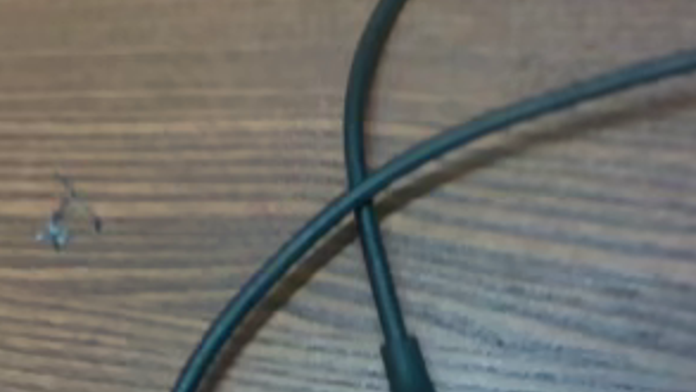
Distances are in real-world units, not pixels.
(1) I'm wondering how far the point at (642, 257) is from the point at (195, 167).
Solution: 8.8 cm.
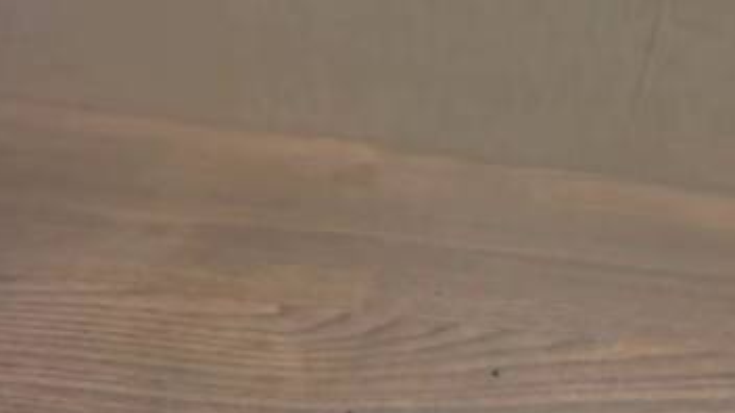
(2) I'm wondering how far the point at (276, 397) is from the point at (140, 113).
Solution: 39.1 cm.
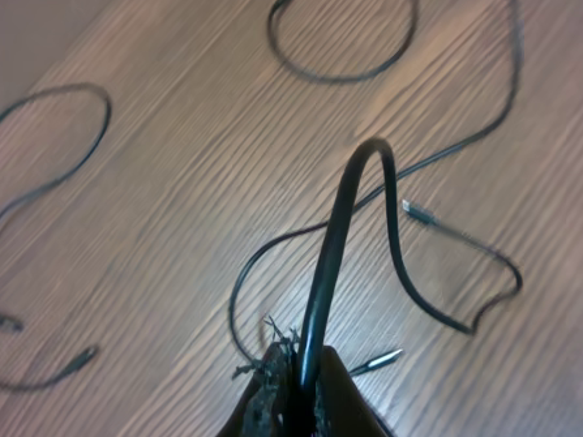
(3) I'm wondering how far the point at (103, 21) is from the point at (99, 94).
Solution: 10.9 cm.
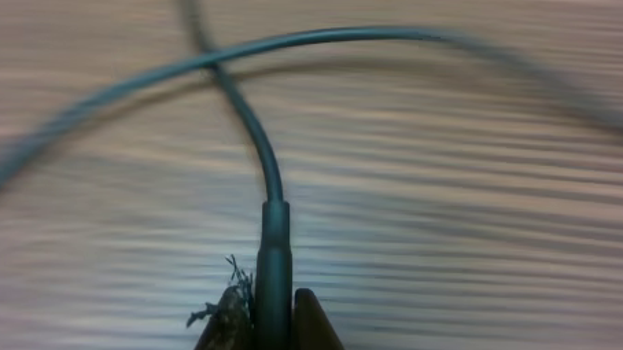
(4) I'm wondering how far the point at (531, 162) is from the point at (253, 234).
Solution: 8.1 cm.
